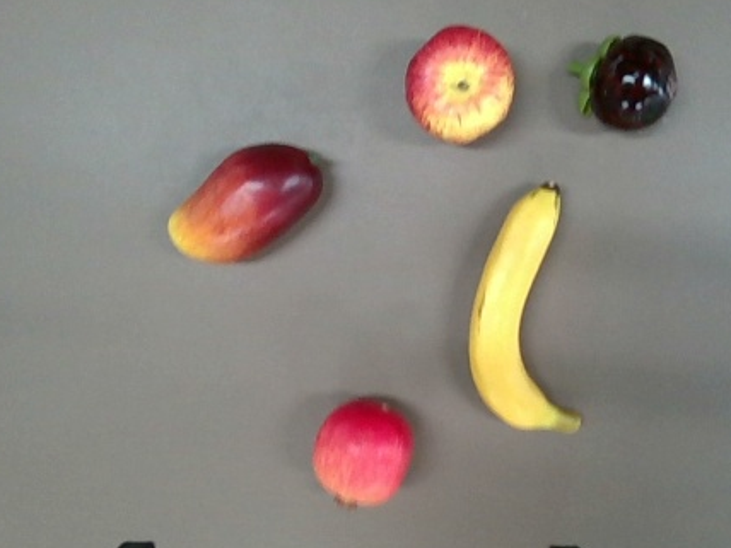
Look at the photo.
Operator: How far is the apple at pixel [461, 79] away from the banana at pixel [508, 390] (cm)?
Robot: 22.3
Operator: Determine the physical width of the apple at pixel [461, 79]. I need it in cm.
Robot: 7.2
Operator: What's the camera's distance to the apple at pixel [461, 79] (cm)?
Robot: 42.7
Operator: How far is the banana from where the picture was taken (cm)?
Robot: 49.9
